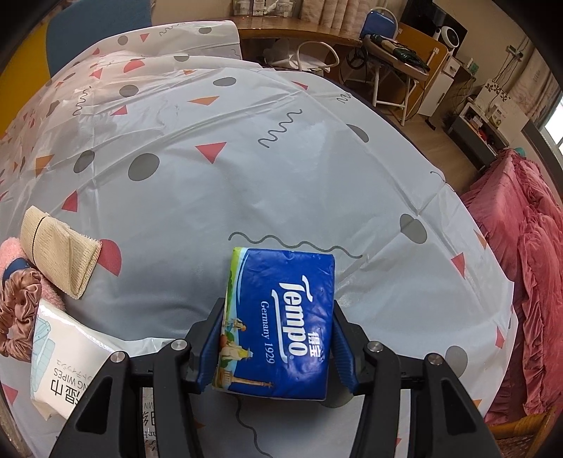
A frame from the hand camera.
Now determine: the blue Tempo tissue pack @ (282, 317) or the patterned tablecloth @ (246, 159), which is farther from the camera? The patterned tablecloth.
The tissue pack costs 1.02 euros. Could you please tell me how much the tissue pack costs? 1.02 euros
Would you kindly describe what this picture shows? A black gripper is positioned around a blue Tempo tissue pack standing on a light patterned cloth, with a white packet and some fabric items on the left and a cluttered room behind.
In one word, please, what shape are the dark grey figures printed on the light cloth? Circle
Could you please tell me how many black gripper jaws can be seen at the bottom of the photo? Two gripper jaws
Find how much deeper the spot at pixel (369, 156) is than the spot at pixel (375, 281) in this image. 2.1 inches.
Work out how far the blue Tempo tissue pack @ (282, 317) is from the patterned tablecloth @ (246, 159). 5.1 inches.
